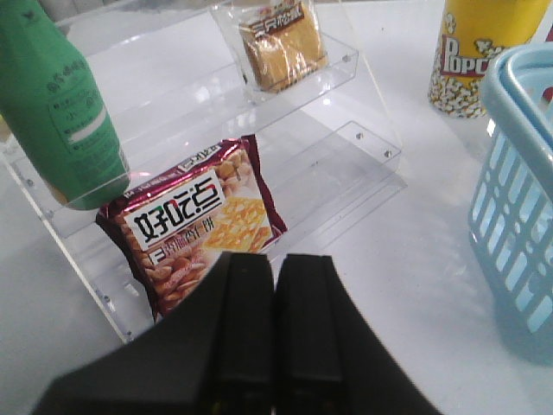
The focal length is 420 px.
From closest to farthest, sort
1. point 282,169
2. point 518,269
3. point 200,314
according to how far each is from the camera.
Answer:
point 200,314 → point 518,269 → point 282,169

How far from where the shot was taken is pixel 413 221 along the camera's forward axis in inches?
18.08

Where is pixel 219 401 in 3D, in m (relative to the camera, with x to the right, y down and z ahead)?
(-0.010, 0.036, 0.072)

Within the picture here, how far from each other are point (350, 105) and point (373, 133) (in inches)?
2.67

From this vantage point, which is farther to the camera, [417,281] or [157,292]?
[417,281]

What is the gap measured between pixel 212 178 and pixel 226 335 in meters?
0.276

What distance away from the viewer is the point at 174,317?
83 mm

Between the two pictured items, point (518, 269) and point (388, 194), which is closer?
point (518, 269)

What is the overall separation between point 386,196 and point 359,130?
0.392ft

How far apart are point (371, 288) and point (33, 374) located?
30.9 cm

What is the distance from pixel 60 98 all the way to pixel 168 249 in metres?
0.138

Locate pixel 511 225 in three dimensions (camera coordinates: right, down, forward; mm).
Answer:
(190, 30, 346)

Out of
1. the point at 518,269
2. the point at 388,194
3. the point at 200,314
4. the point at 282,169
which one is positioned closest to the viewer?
the point at 200,314

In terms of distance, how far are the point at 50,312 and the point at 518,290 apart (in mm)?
418

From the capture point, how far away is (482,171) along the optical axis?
390 millimetres

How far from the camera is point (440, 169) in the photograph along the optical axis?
1.674 feet

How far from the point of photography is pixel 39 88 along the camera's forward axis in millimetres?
271

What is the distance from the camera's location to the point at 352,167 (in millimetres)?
519

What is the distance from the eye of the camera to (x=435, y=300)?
15.61 inches

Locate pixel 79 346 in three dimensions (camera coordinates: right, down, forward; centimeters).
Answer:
(-17.6, 14.1, 38.2)

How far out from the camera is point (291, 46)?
0.428 m

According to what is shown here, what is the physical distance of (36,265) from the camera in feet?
1.446
